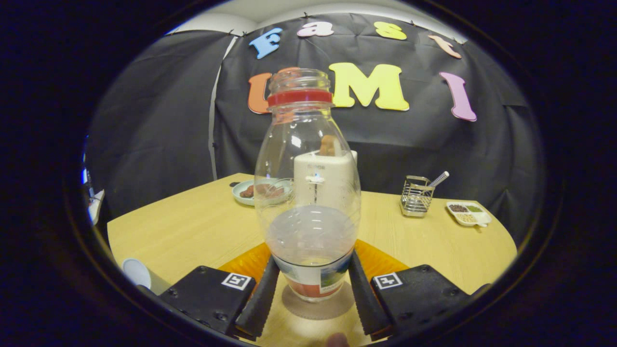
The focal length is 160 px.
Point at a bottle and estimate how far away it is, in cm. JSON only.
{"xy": [307, 181], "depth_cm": 7.9}
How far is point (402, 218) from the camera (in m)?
0.324
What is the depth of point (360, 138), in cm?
56.3
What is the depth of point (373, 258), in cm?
10.3
